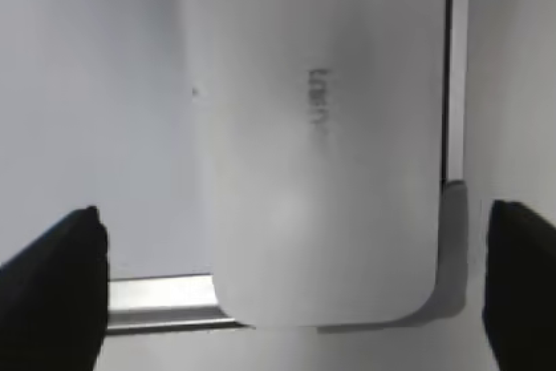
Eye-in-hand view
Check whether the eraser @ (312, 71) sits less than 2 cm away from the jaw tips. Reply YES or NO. NO.
